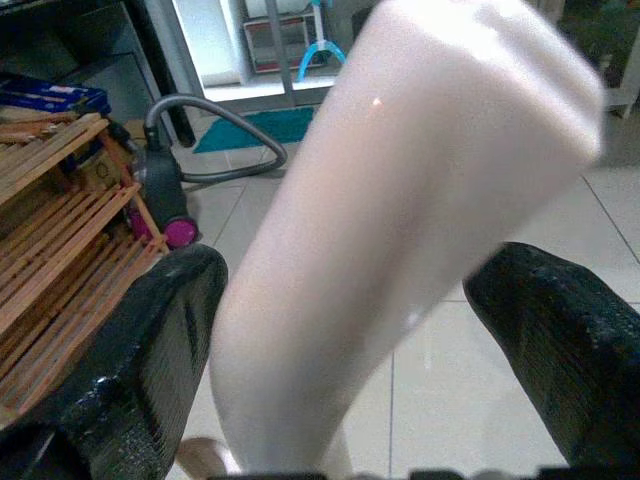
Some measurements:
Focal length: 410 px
Between the spot at pixel (33,282) and the spot at pixel (109,177), what's closest to the camera?
(1) the spot at pixel (33,282)
(2) the spot at pixel (109,177)
1
Between the spot at pixel (24,279) and the spot at pixel (101,300), what's closest to the camera?
(1) the spot at pixel (101,300)
(2) the spot at pixel (24,279)
2
Between the spot at pixel (52,233) and the spot at pixel (185,220), what's closest to the camera?
(1) the spot at pixel (185,220)
(2) the spot at pixel (52,233)
2
